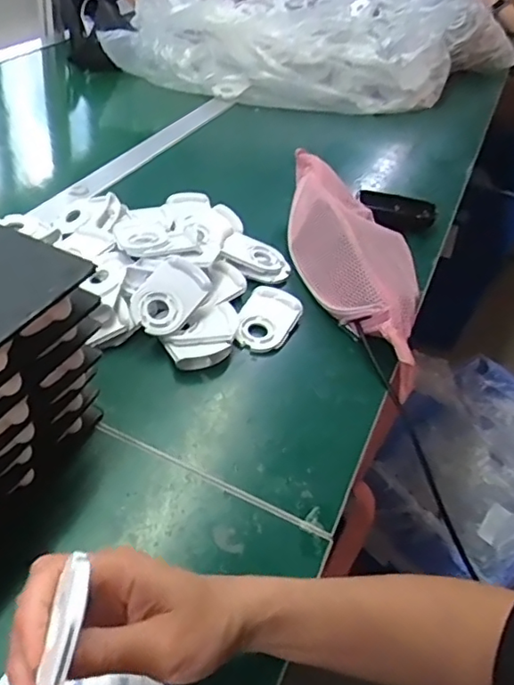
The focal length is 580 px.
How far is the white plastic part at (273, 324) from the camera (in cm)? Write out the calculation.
Endpoints: (287, 292), (249, 351)
Actual size: about 7.5 cm
Size in pixels = sqrt((287 - 249)^2 + (351 - 292)^2) = 70 px
Distance = focal length * actual size / size in pixels = 580 * 7.5 / 70 = 62.1 cm
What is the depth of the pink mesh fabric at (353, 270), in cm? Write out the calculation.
Endpoints: (297, 149), (412, 365)
Actual size: about 28.8 cm
Size in pixels = sqrt((412 - 297)^2 + (365 - 149)^2) = 245 px
Distance = focal length * actual size / size in pixels = 580 * 28.8 / 245 = 68.2 cm
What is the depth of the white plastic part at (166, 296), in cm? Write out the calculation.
Endpoints: (200, 268), (146, 332)
Actual size: about 8.5 cm
Size in pixels = sqrt((200 - 146)^2 + (332 - 268)^2) = 84 px
Distance = focal length * actual size / size in pixels = 580 * 8.5 / 84 = 58.7 cm
